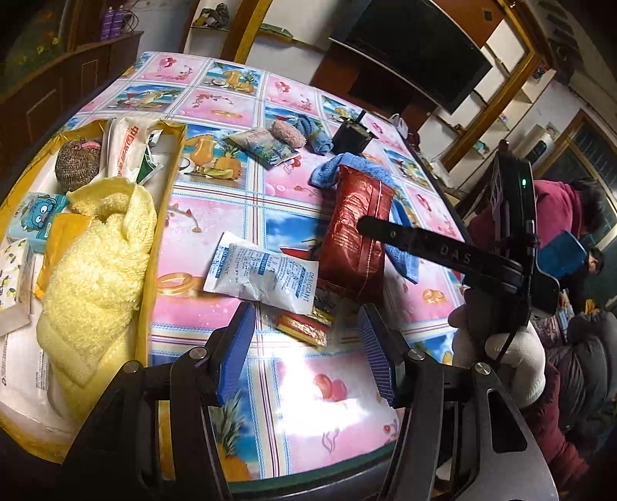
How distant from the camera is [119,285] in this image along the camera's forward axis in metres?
0.099

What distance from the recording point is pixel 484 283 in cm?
12.0

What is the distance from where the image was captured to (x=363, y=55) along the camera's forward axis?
1.103 m

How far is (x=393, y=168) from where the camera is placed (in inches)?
18.29

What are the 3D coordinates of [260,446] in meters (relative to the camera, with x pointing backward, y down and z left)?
(-0.117, 0.130, 0.030)

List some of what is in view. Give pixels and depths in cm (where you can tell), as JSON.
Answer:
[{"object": "white desiccant packet", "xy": [266, 276], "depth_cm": 17.2}, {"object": "brown knitted ball", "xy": [77, 162]}, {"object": "yellow towel", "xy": [96, 278]}, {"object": "pouch", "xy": [355, 231]}, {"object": "yellow box", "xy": [149, 270], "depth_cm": 11.2}, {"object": "small blue cloth", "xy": [314, 133], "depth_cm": 33.3}]

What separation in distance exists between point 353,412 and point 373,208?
7.90 inches

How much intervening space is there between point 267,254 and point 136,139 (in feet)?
0.547

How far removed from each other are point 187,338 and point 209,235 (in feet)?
0.305

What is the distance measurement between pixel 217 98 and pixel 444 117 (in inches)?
85.21

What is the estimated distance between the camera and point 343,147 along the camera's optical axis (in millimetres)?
366

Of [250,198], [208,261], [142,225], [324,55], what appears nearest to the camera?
[142,225]

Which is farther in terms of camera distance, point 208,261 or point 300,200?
point 300,200

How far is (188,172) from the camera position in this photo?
0.745 feet

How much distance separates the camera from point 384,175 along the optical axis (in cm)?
31.1

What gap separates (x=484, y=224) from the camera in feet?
2.356

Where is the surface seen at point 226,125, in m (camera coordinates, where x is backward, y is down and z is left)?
(-0.305, -0.188, 0.117)

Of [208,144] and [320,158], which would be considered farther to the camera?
[320,158]
